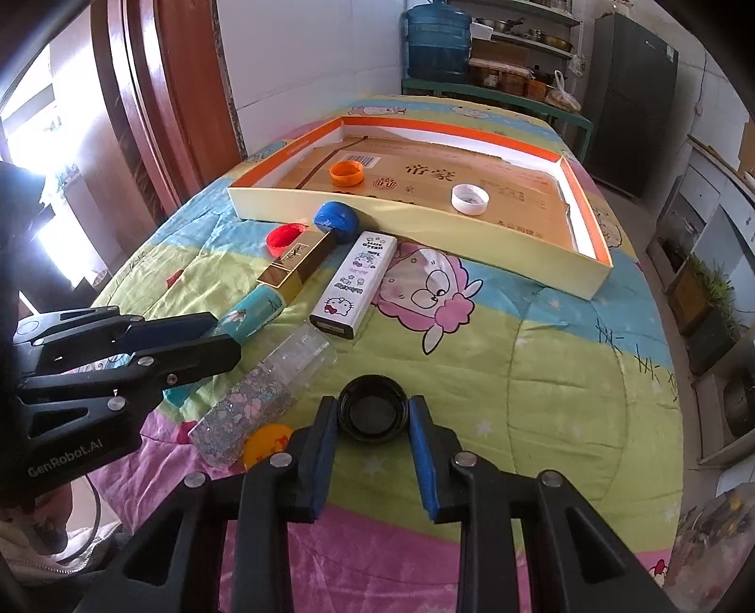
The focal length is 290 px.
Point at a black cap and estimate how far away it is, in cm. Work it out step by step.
Location: (373, 414)
Opposite edges: (373, 374), (373, 444)
Span in pixels = 444 - 374 = 70 px
Actual span ~ 3.0 cm
Distance = focal length * actual span / span in pixels = 290 * 3.0 / 70 = 12.4 cm
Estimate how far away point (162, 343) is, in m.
0.120
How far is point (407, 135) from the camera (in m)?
0.315
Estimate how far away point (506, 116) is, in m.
0.487
